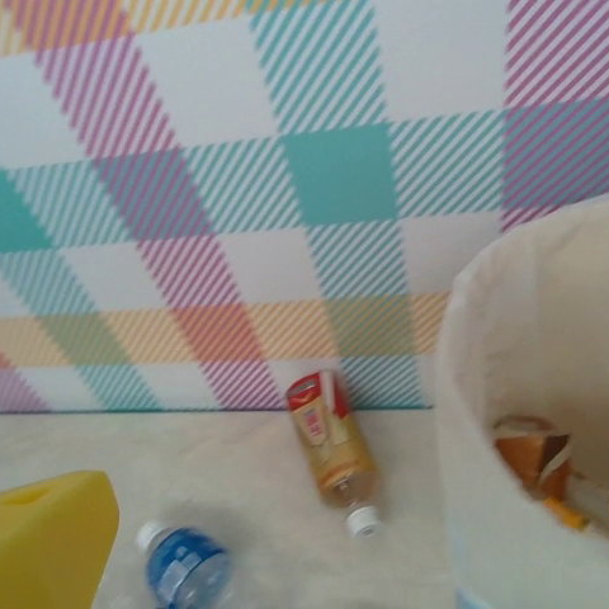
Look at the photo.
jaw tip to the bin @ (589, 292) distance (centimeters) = 29
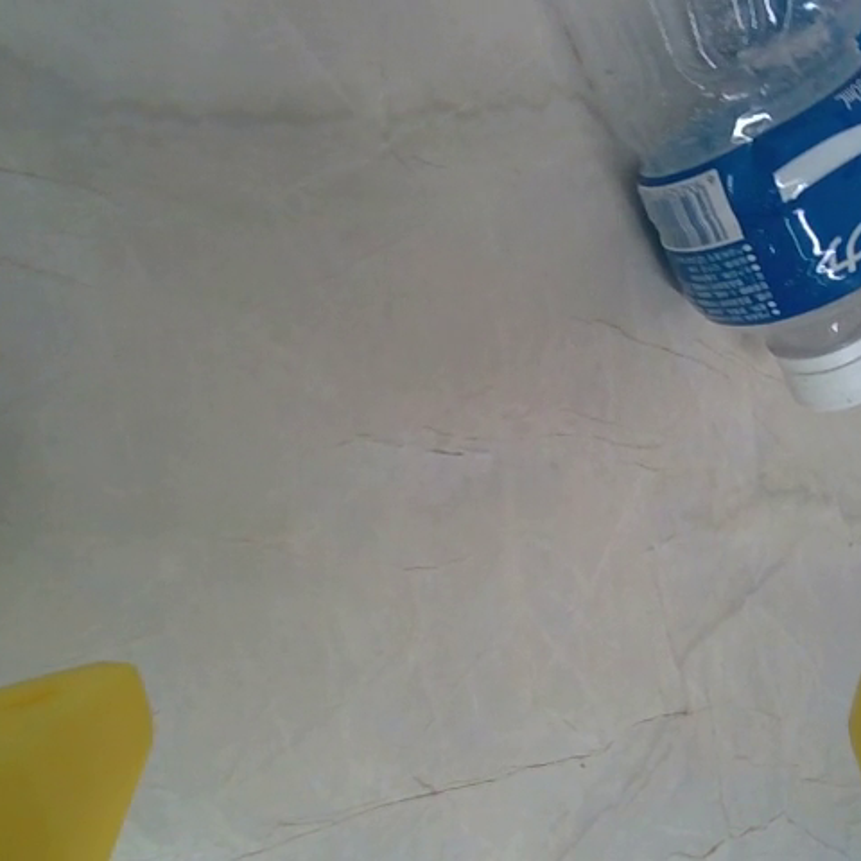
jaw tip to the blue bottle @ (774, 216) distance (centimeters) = 13
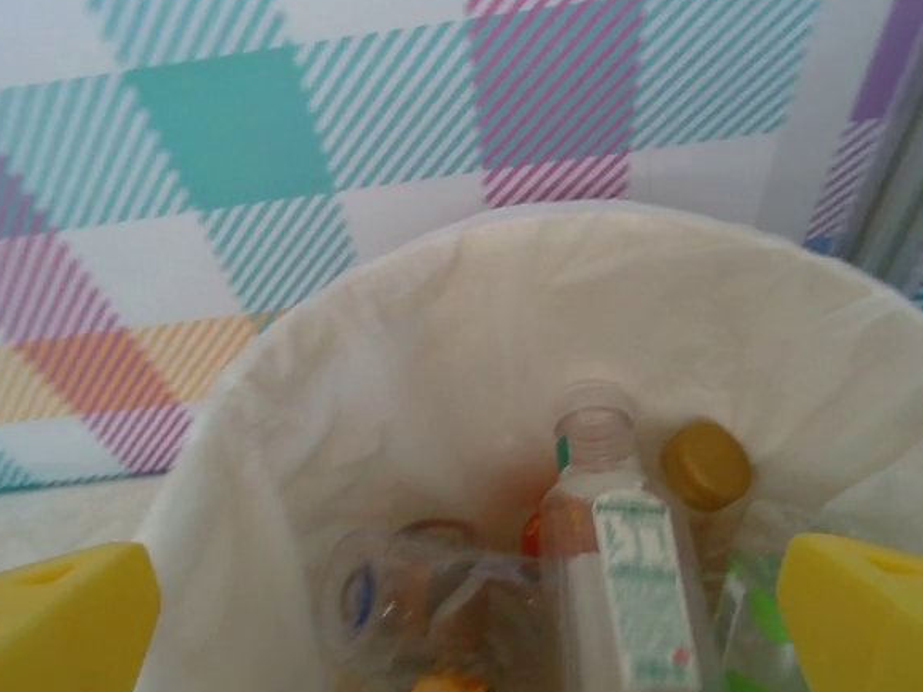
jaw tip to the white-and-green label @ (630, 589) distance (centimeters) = 18
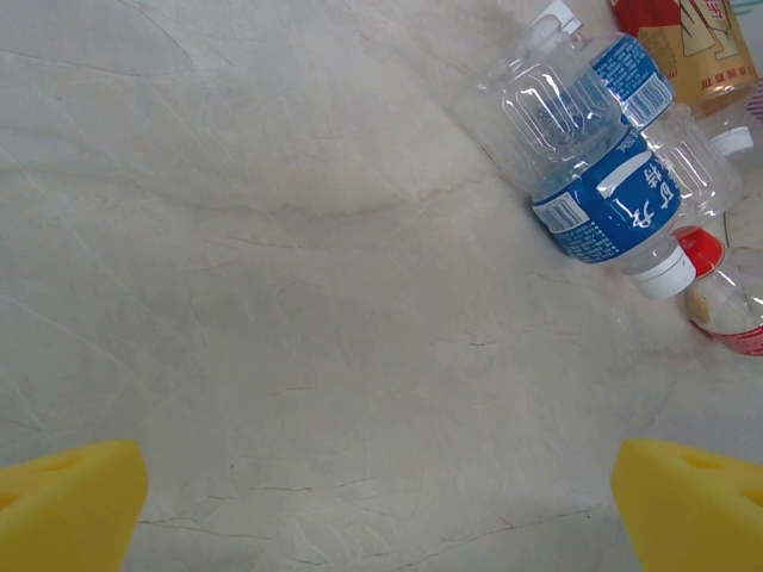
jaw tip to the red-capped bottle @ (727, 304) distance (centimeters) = 30
